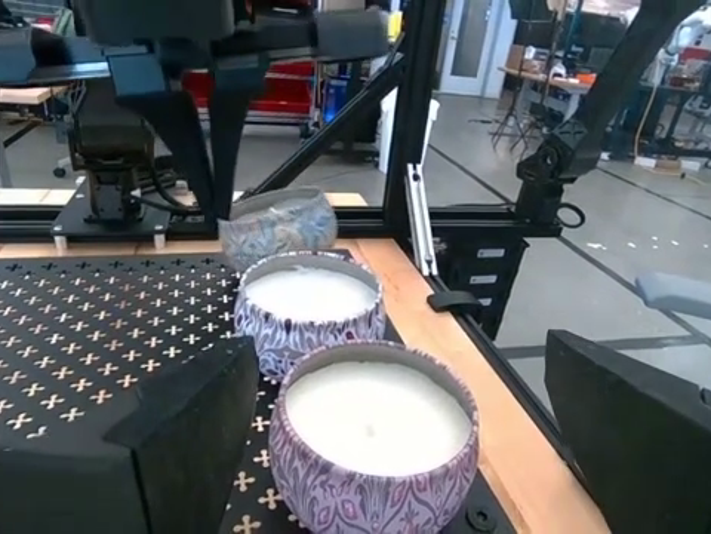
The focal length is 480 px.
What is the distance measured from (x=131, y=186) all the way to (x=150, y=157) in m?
0.042

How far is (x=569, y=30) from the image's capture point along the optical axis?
421.4cm

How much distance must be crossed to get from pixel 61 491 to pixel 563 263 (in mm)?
2992

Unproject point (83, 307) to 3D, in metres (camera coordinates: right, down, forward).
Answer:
(-0.253, 0.038, 0.447)

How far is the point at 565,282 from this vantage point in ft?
8.377

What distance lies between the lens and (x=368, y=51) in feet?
0.733

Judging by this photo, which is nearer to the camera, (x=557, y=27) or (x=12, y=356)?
(x=12, y=356)

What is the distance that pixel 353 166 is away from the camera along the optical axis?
12.808ft

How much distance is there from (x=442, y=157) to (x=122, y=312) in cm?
391.2

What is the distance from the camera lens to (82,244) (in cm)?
55.7

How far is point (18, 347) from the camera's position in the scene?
38.9 centimetres

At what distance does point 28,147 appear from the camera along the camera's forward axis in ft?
10.795

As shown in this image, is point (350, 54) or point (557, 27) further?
point (557, 27)

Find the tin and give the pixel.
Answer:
[282,224]

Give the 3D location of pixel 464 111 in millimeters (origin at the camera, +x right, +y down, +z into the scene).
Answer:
(1166, -1656, 5125)

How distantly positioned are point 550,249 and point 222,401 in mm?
3093

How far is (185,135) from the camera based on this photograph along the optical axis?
0.758 ft

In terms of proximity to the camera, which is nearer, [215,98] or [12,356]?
[215,98]
